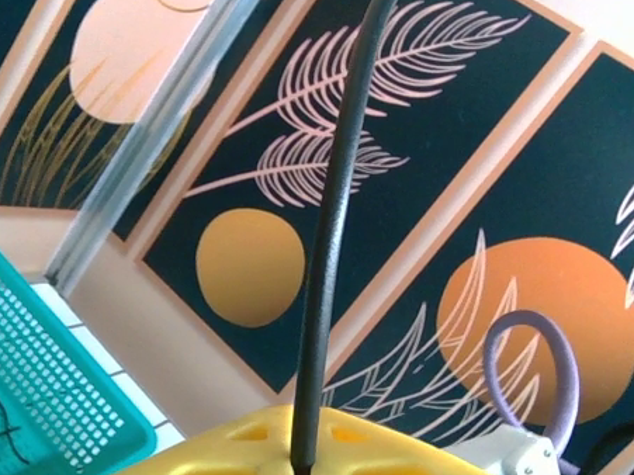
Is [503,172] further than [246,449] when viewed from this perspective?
Yes

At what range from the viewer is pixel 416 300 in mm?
741

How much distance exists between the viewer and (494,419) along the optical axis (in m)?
0.711

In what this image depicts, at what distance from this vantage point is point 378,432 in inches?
3.21

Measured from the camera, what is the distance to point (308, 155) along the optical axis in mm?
789

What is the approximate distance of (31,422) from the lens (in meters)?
0.606

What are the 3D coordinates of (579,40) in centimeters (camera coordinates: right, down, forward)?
(30.9, -23.3, 66.8)

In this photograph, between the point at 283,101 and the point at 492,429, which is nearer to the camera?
the point at 492,429

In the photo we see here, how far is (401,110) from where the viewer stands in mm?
742

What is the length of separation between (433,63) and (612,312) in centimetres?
37.2

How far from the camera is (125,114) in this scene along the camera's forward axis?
31.83 inches

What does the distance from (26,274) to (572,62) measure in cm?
83.4

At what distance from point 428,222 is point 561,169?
6.67 inches

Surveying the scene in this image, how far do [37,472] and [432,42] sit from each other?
0.687 meters

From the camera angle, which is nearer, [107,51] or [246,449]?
[246,449]

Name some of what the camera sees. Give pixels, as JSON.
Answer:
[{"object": "held black cable", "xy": [331, 215]}]

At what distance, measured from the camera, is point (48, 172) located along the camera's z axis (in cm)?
76.2

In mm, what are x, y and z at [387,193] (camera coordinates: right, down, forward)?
(93, -59, 751)
